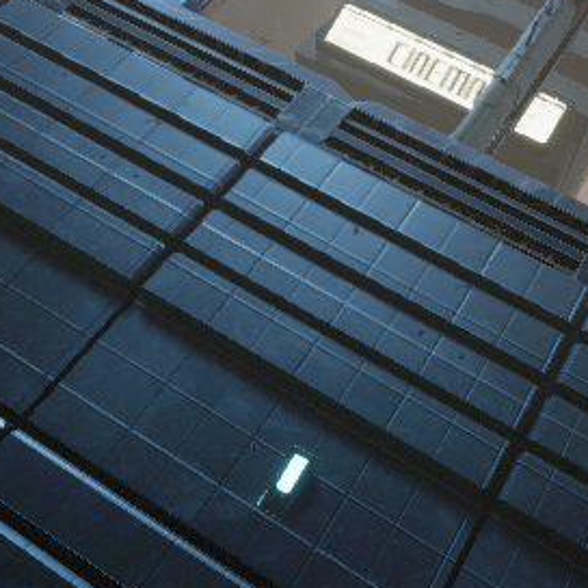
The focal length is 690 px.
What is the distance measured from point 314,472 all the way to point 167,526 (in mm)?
1987

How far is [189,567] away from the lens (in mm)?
9088

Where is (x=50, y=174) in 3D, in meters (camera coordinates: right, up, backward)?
(-3.76, 1.98, -12.14)

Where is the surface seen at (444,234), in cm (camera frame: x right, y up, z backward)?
(242, 95, -1075)

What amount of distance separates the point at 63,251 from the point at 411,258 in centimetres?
534

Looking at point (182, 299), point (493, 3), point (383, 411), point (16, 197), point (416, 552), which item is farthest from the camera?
point (493, 3)

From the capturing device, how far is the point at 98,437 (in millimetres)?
10186

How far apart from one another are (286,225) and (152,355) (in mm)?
2737

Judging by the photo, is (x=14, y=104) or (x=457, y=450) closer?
(x=457, y=450)

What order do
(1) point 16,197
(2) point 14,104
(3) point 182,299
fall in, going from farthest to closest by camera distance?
(2) point 14,104
(1) point 16,197
(3) point 182,299

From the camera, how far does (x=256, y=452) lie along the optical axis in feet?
32.2

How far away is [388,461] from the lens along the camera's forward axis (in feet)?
31.2

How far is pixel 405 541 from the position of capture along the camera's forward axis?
29.7ft

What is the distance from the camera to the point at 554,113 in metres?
25.1

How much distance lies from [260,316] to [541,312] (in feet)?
13.8

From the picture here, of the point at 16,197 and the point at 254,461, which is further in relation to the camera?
the point at 16,197

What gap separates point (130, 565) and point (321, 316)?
3918 mm

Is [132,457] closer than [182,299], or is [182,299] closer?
[132,457]

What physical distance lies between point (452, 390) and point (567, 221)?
3.87 m

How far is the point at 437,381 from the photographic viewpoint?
9.71 m

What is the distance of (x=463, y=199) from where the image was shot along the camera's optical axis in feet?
37.8

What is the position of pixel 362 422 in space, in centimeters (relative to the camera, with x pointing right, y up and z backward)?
(100, -175, -965)

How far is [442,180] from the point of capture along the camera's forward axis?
12035 mm
